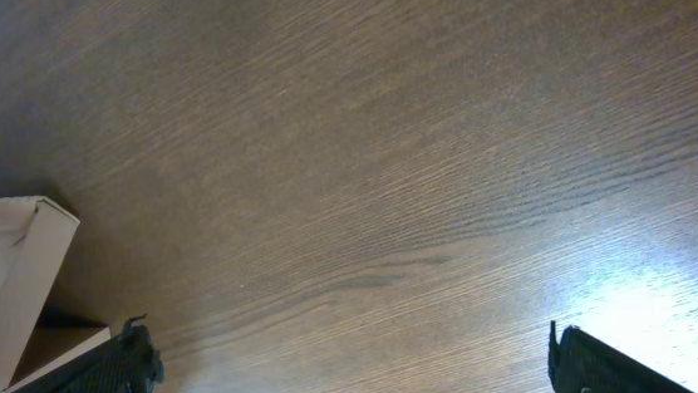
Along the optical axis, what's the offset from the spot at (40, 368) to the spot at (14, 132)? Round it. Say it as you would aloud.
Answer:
Two inches.
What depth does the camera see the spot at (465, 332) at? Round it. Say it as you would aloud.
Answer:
Thirteen inches.
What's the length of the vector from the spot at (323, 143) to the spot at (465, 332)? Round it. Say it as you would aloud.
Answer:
Seven inches.
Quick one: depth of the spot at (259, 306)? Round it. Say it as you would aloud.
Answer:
Fourteen inches.
